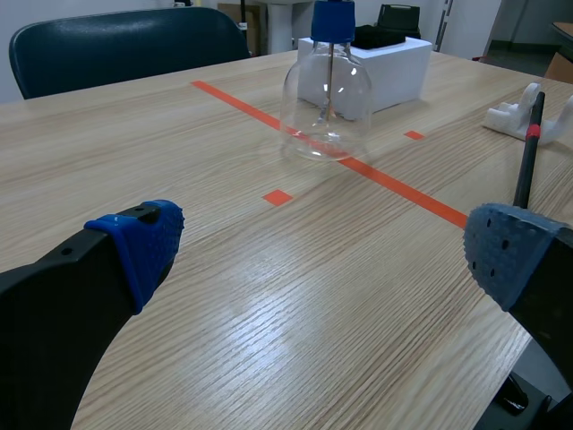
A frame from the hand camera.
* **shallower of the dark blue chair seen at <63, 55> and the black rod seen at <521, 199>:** the black rod
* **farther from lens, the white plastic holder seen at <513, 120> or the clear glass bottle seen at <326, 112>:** the white plastic holder
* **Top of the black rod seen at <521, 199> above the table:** 0.041 m
